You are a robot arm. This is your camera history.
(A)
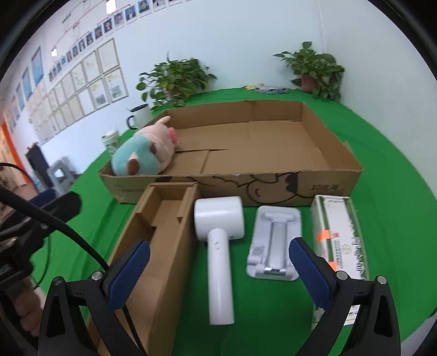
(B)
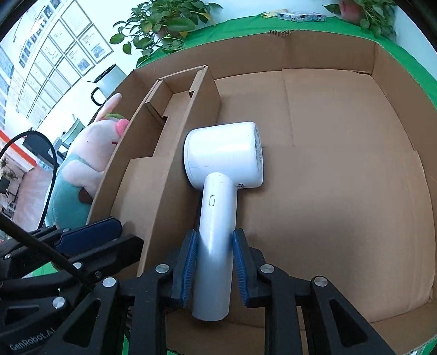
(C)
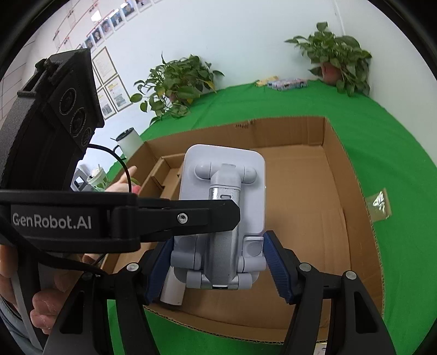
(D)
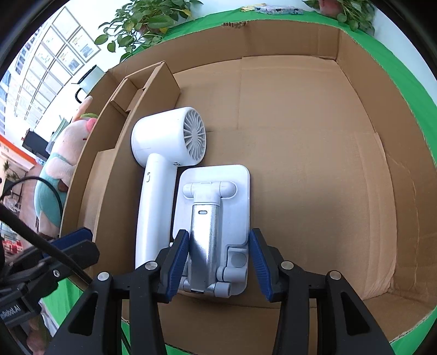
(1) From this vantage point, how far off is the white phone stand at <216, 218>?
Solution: 4.6 inches
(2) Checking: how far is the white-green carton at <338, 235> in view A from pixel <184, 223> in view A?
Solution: 7.9 inches
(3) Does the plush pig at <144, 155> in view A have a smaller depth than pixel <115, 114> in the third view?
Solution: yes
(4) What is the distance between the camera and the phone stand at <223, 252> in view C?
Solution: 4.0 inches
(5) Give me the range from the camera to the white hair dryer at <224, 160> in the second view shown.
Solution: 5.0 inches
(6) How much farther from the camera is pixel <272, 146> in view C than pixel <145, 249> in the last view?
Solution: 7.8 inches
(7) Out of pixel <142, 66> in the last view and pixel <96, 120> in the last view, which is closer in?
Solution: pixel <96, 120> in the last view
